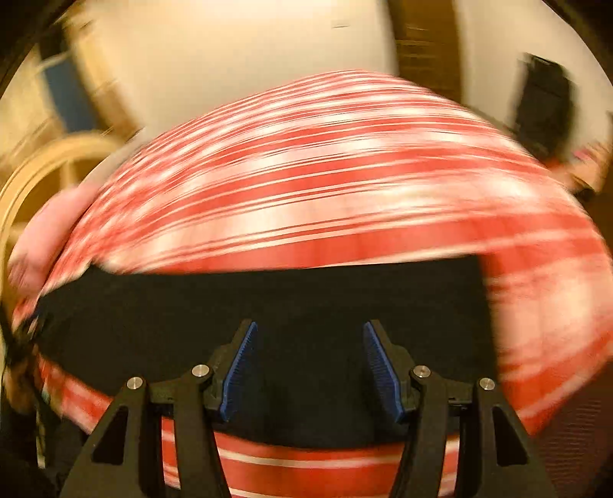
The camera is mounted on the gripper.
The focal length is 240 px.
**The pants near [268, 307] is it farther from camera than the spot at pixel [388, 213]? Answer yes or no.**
no

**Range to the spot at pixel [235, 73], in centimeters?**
148 cm

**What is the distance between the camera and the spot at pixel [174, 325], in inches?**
8 in

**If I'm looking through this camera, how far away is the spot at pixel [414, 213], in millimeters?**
228 mm

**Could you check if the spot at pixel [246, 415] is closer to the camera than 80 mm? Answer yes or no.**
no

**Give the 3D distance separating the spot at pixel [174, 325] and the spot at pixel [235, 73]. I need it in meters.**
2.20 m

